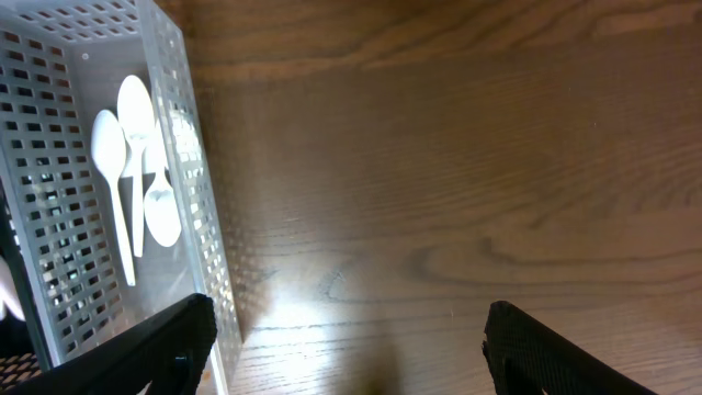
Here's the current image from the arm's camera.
sideways offset of the spoon handle located at <121, 226> from fingertips (inches; use signs: + is right) = -8.6
the white spoon located at <159, 201> forward offset from the jaw tips along the gripper's pointing direction (inches) = 9.0
remaining stroke from fingertips to the spoon handle located at <121, 226> (inches) = 8.7
